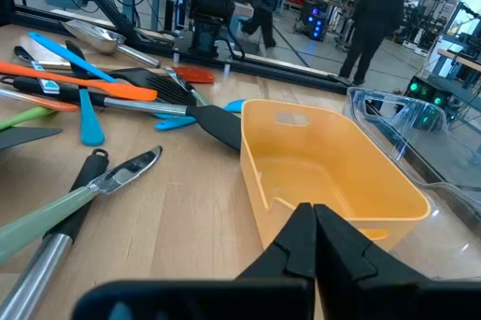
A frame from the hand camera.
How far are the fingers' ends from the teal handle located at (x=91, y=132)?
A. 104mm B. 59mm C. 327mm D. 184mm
C
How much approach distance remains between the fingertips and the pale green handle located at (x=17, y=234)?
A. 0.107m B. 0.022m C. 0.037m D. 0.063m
D
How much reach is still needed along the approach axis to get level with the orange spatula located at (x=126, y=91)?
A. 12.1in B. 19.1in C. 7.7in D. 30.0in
A
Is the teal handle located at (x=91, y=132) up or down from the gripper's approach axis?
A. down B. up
A
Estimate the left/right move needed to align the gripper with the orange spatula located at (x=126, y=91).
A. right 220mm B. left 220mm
B
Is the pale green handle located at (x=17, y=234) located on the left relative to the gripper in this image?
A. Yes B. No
A
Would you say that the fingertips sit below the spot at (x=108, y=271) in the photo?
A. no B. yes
A
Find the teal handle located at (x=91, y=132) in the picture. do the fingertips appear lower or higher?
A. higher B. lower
B
